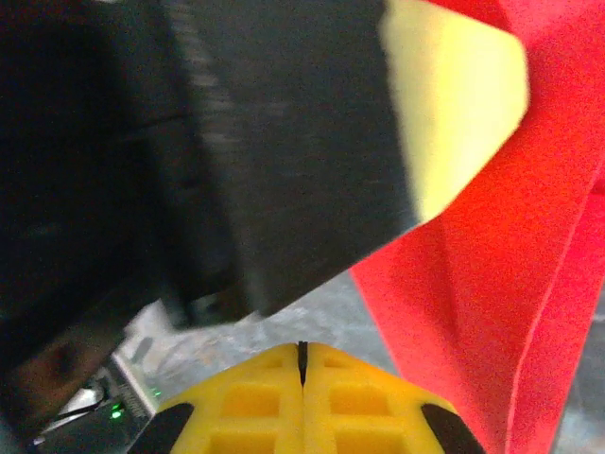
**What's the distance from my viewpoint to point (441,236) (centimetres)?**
10 cm

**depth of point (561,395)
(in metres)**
0.08 m

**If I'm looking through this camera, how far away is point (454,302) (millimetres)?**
99 mm

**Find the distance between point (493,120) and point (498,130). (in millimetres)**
3 mm

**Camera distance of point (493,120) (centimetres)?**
7 cm

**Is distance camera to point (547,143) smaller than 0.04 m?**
No

